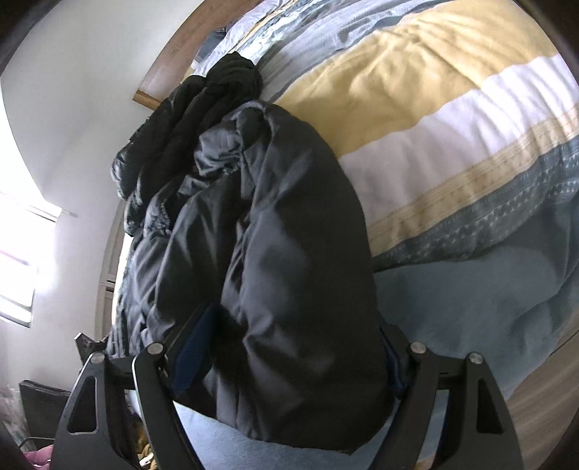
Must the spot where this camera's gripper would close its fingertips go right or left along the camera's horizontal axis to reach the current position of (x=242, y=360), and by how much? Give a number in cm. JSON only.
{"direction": "left", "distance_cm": 1.9}

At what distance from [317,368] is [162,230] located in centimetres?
21.6

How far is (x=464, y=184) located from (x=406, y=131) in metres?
0.057

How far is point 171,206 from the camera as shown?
227 millimetres

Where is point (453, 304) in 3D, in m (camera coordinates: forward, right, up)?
(0.082, 0.081, -0.029)

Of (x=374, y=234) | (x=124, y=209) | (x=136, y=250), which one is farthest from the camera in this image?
(x=124, y=209)

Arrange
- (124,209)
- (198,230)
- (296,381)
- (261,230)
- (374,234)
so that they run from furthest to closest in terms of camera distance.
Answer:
(124,209), (198,230), (374,234), (261,230), (296,381)

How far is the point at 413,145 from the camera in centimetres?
11.7

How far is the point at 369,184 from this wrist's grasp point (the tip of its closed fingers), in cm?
9.1

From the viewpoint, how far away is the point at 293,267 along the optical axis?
3.24 inches

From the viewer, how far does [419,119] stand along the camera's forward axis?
117mm

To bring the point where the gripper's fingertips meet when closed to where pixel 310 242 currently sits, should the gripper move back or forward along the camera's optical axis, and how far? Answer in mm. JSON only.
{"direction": "back", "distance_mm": 43}

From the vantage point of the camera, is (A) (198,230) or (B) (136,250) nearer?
(A) (198,230)

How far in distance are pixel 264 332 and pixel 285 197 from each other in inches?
2.28

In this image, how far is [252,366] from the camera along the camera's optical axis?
0.073 m

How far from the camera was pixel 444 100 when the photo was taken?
0.105 meters

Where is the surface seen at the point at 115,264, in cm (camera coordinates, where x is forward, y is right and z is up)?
(132.6, -129.0, -15.7)

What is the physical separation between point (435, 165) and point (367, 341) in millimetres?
108

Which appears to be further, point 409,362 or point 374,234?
point 374,234

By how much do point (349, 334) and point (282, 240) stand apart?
44mm

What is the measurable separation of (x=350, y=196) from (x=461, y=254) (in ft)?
0.227

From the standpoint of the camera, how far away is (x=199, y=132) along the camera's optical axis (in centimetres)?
26.9

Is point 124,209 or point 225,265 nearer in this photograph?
point 225,265

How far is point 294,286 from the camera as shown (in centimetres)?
7.9

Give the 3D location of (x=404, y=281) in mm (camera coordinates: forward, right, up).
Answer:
(104, 62, -19)

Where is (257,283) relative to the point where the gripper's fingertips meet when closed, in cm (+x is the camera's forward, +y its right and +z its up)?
(-4.1, -1.2, 2.1)

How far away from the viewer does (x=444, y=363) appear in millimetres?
60
